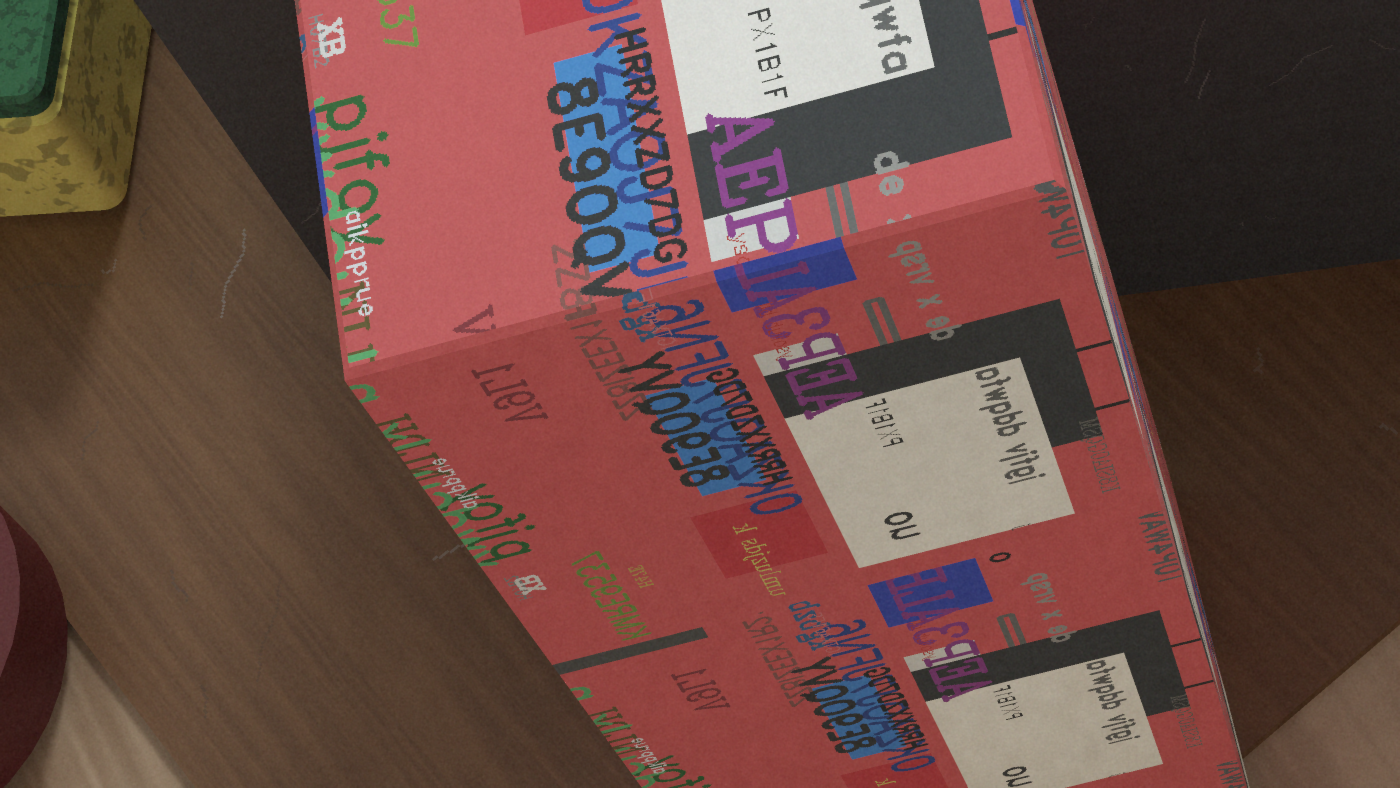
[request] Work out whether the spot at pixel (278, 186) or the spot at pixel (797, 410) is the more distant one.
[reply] the spot at pixel (278, 186)
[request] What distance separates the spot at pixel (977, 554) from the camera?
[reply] approx. 39.4 cm
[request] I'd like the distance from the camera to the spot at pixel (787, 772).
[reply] approx. 44.0 cm
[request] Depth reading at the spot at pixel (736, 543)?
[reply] approx. 38.2 cm
